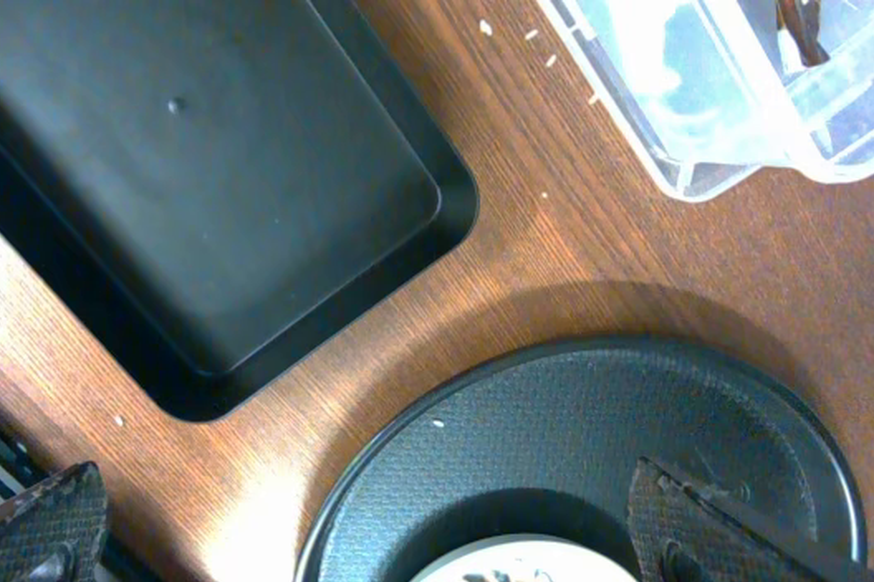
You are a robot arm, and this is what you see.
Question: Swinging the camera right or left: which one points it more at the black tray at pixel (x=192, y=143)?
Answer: Left

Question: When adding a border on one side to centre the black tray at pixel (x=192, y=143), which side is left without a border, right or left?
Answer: Right

